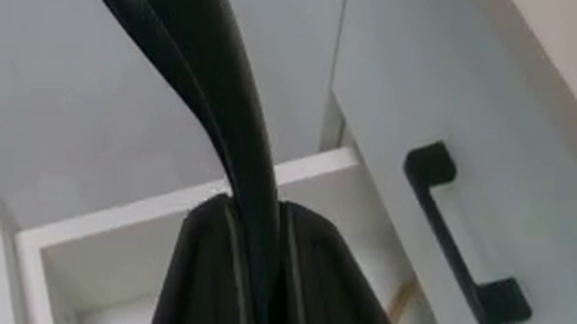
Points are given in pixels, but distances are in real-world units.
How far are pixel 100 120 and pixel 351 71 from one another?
0.844 metres

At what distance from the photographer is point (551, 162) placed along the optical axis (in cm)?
28.6

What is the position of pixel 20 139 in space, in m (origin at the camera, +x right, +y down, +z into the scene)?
(-0.467, -0.039, 1.217)

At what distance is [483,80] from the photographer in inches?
12.75

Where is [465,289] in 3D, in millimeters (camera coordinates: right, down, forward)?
(87, 65, 370)

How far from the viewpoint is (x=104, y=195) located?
1166mm

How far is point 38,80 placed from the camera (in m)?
1.286

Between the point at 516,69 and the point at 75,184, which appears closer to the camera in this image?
the point at 516,69

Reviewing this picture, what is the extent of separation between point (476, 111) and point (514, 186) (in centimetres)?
3.9

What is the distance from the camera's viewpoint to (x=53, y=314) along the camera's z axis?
1.713ft

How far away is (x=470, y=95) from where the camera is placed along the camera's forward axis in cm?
33.8

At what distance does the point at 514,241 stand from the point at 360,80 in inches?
7.09

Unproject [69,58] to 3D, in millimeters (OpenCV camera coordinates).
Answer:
(-407, -190, 1317)

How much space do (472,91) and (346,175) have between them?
0.247m

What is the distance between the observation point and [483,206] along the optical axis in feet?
1.152

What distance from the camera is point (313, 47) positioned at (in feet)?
1.838

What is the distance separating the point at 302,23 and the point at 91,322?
1.046ft

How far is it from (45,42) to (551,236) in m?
1.205

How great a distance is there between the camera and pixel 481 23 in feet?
1.034
